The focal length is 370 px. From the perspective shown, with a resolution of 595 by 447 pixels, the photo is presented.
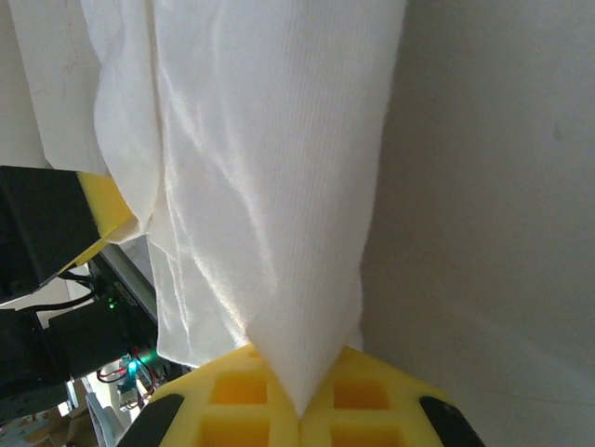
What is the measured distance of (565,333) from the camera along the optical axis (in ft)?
0.271

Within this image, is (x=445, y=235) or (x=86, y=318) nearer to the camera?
(x=445, y=235)

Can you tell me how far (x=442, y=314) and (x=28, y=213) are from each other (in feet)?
0.623

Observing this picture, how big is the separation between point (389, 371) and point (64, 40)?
34.3 centimetres

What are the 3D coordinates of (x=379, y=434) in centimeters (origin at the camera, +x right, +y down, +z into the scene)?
(1.4, 3.5, 6.0)

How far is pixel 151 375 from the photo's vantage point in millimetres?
357

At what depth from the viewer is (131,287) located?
1.085ft

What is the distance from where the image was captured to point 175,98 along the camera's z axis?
14.0cm

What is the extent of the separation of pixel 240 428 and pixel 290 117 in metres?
0.059

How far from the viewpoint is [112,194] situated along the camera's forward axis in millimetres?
193

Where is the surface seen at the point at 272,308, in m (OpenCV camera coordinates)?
(-0.005, 0.019, 0.080)

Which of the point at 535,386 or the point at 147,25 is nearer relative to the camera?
the point at 535,386

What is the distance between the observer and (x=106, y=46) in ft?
0.691

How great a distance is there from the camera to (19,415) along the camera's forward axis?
28.3 centimetres

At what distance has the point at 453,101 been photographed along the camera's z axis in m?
0.086
